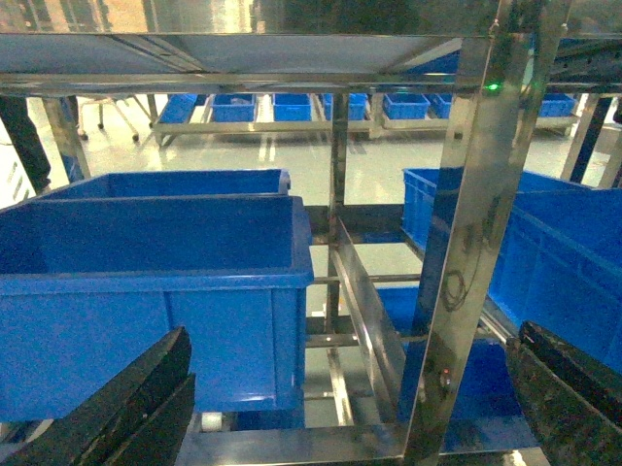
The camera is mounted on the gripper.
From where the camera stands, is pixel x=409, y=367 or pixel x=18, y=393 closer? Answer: pixel x=409, y=367
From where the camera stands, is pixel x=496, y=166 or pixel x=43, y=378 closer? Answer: pixel x=496, y=166
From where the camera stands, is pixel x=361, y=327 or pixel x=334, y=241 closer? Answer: pixel x=361, y=327
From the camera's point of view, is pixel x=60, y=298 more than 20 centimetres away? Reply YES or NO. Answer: YES
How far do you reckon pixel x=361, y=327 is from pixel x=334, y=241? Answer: around 39.7 centimetres
